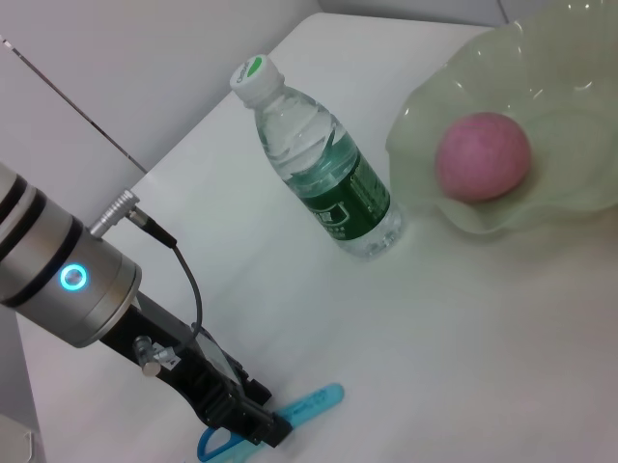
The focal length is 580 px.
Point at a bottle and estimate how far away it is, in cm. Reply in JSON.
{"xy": [307, 145], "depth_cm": 39.8}
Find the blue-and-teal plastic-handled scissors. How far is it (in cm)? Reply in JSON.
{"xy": [314, 404], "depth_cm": 39.8}
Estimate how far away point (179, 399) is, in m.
0.49
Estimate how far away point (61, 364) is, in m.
0.63
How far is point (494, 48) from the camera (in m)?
0.47
